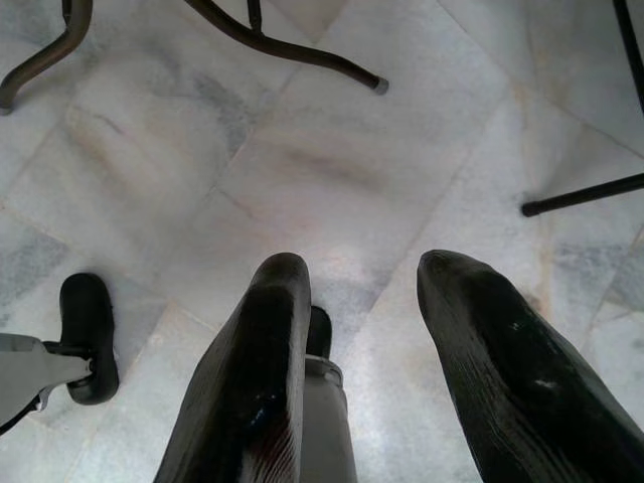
**Question:** what depth is point (43,322) at
**Answer:** 61.4 centimeters

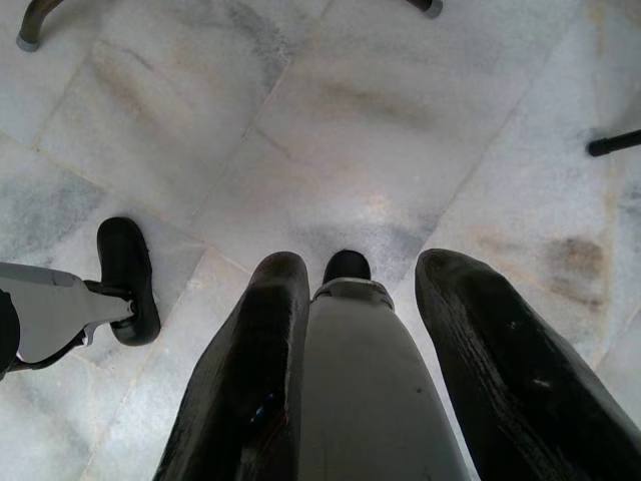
**Question:** what depth is point (162,70) at
**Answer:** 60.8 centimeters

